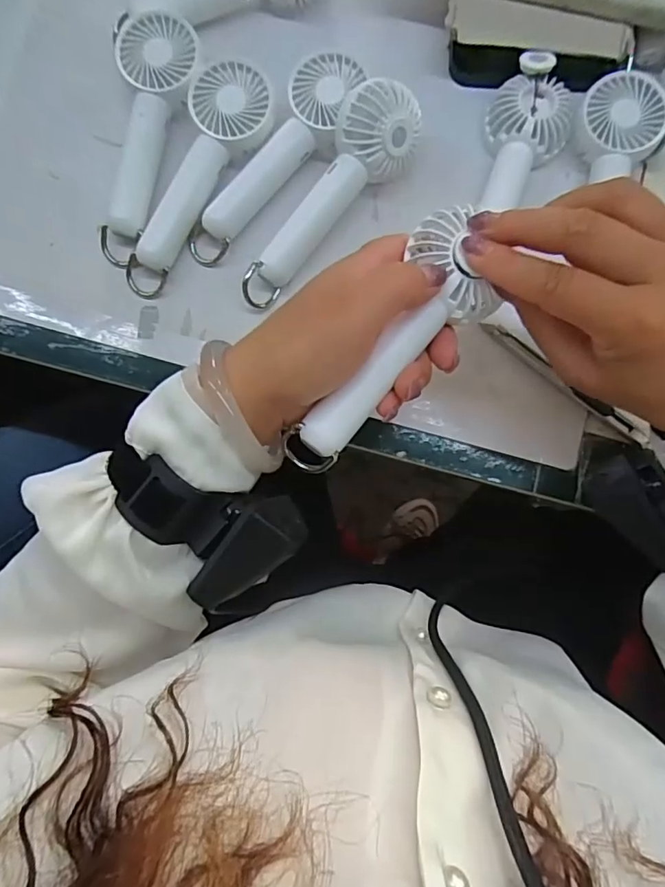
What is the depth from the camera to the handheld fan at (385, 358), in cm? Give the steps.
Opposite edges: (469, 207), (292, 462)
Physical size parallel to the image plane ≈ 15.6 cm
Size in pixels = sqrt((469 - 292)^2 + (462 - 207)^2) = 310 px
Focal length ≈ 530 px
Distance from the camera = focal length * physical size / size in pixels = 530 * 15.6 / 310 = 26.7 cm
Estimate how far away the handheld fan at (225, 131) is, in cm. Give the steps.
Opposite edges: (240, 60), (156, 297)
Physical size parallel to the image plane ≈ 17.2 cm
Size in pixels = sqrt((240 - 156)^2 + (297 - 60)^2) = 251 px
Distance from the camera = focal length * physical size / size in pixels = 530 * 17.2 / 251 = 36.3 cm
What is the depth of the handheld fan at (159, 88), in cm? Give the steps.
Opposite edges: (141, 9), (125, 266)
Physical size parallel to the image plane ≈ 17.7 cm
Size in pixels = sqrt((141 - 125)^2 + (266 - 9)^2) = 257 px
Distance from the camera = focal length * physical size / size in pixels = 530 * 17.7 / 257 = 36.5 cm
